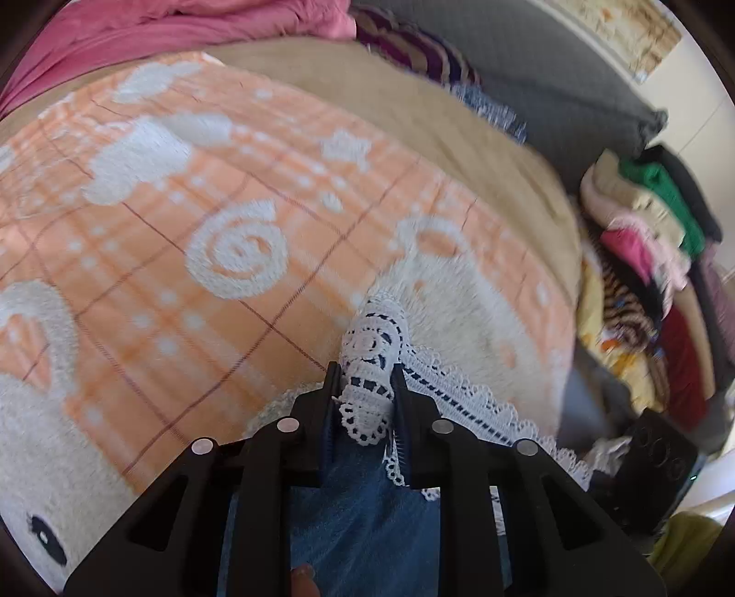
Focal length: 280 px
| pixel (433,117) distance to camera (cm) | 42.1 |
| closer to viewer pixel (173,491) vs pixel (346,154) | pixel (173,491) |
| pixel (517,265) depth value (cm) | 26.2 |
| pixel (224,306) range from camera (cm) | 13.2 |
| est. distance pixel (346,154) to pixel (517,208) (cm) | 26.7 |
